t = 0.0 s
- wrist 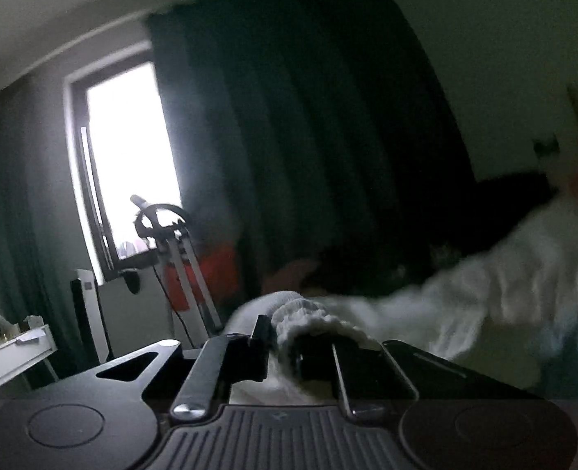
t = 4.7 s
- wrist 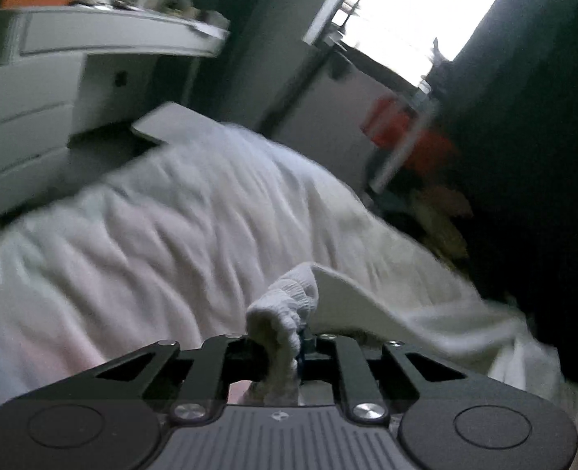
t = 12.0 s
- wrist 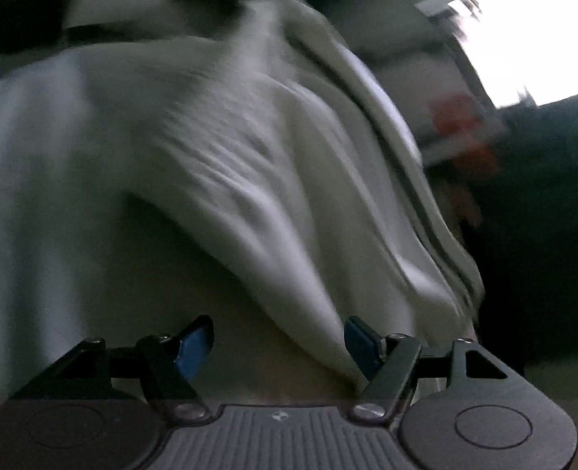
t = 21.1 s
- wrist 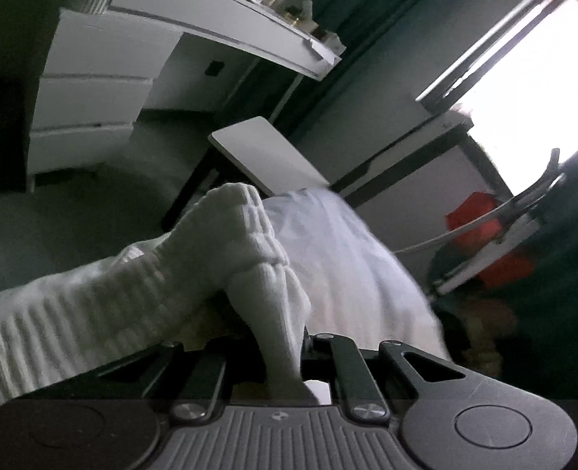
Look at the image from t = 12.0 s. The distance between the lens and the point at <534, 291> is 1.36m.
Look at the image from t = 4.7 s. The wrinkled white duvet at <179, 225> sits 0.31m from the camera.
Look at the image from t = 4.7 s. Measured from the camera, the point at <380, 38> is 1.41m away.
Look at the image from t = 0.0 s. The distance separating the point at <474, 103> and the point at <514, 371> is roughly 1.86m.
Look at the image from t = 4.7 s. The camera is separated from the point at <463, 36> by 1.08m.
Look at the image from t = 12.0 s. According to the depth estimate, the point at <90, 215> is 0.14m from the camera.
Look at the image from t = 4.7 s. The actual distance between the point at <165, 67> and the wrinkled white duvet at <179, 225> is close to 1.57m.
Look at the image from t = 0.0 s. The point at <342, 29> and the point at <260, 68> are 0.64m apart.
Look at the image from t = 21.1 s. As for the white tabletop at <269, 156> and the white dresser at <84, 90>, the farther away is the white tabletop.
